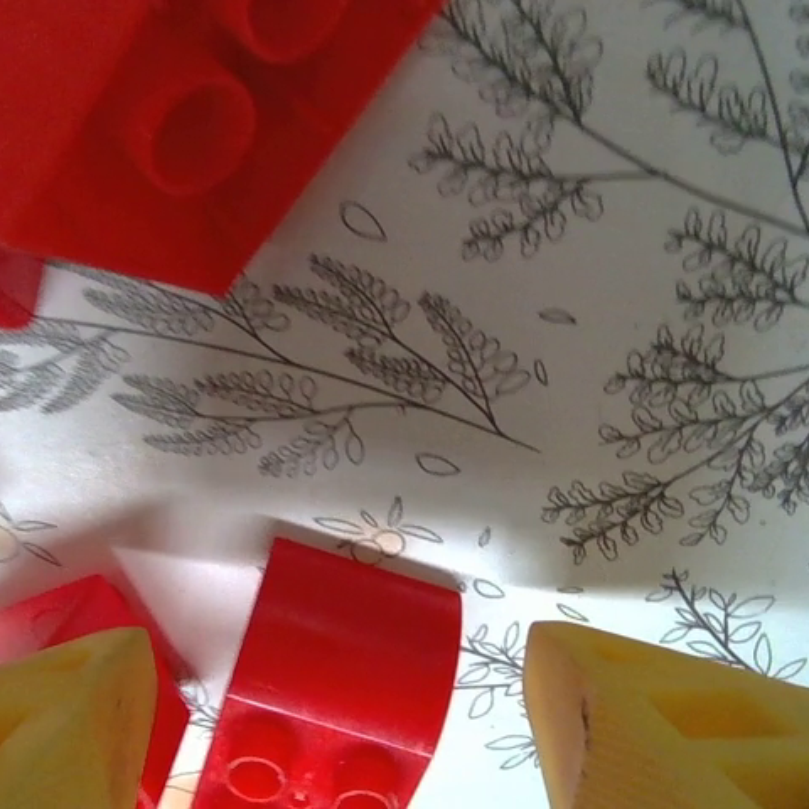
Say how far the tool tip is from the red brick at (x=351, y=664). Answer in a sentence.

The red brick at (x=351, y=664) sits 0.2 centimetres from the gripper's fingertips.

